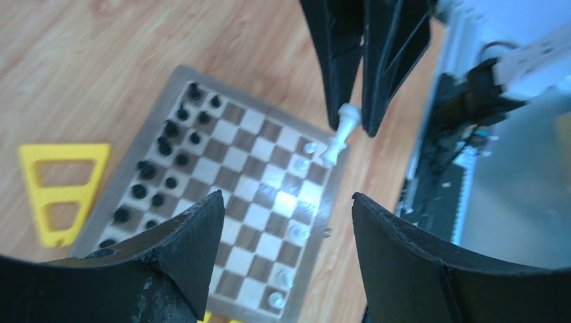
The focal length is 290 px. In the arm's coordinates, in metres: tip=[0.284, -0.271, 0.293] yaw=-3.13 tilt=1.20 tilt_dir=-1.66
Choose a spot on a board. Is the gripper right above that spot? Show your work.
Board: at (234, 154)
Where the gripper would land: (238, 231)
Gap right in the picture ~ -0.012 m
Gap up in the picture ~ 0.104 m
Picture right, in the arm's axes = (cos(yaw), sin(yaw)) = (cos(-3.13), sin(-3.13)) = (-1.000, -0.012)
Picture up, in the arm's axes = (-sin(yaw), cos(yaw)) = (0.012, -1.000)
Move = gap right * picture right + gap up * picture up = -0.012 * (-1.000, -0.012) + 0.104 * (0.012, -1.000) = (0.013, -0.104) m
Target = tip + move = (0.284, -0.271) + (0.013, -0.104) = (0.297, -0.375) m
Distance to move = sqrt(0.013**2 + (-0.104)**2) = 0.105 m
Lined up (within 0.02 m)? 0.105 >= 0.02, so no
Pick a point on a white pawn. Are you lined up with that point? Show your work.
White pawn: at (349, 112)
Where the gripper would land: (238, 231)
Gap right in the picture ~ 0.042 m
Gap up in the picture ~ 0.058 m
Picture right, in the arm's axes = (cos(yaw), sin(yaw)) = (cos(-3.13), sin(-3.13)) = (-1.000, -0.012)
Picture up, in the arm's axes = (-sin(yaw), cos(yaw)) = (0.012, -1.000)
Move = gap right * picture right + gap up * picture up = 0.042 * (-1.000, -0.012) + 0.058 * (0.012, -1.000) = (-0.041, -0.059) m
Target = tip + move = (0.284, -0.271) + (-0.041, -0.059) = (0.243, -0.330) m
Distance to move = sqrt((-0.041)**2 + (-0.059)**2) = 0.072 m
Lined up (within 0.02 m)? 0.072 >= 0.02, so no
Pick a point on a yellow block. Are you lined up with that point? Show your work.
Yellow block: at (46, 195)
Where the gripper would land: (238, 231)
Gap right in the picture ~ -0.227 m
Gap up in the picture ~ 0.034 m
Picture right, in the arm's axes = (cos(yaw), sin(yaw)) = (cos(-3.13), sin(-3.13)) = (-1.000, -0.012)
Picture up, in the arm's axes = (-sin(yaw), cos(yaw)) = (0.012, -1.000)
Move = gap right * picture right + gap up * picture up = -0.227 * (-1.000, -0.012) + 0.034 * (0.012, -1.000) = (0.227, -0.031) m
Target = tip + move = (0.284, -0.271) + (0.227, -0.031) = (0.511, -0.302) m
Distance to move = sqrt(0.227**2 + (-0.031)**2) = 0.229 m
Lined up (within 0.02 m)? 0.229 >= 0.02, so no
